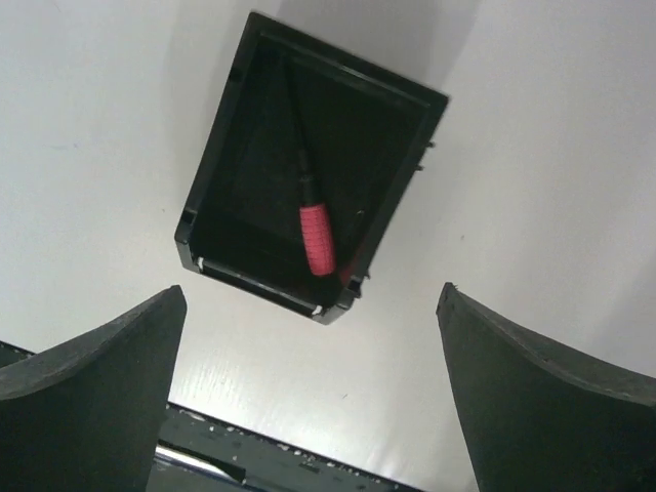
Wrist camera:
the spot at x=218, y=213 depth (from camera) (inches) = 13
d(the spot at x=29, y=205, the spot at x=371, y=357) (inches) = 12
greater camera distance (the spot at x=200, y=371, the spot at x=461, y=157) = spot at x=200, y=371
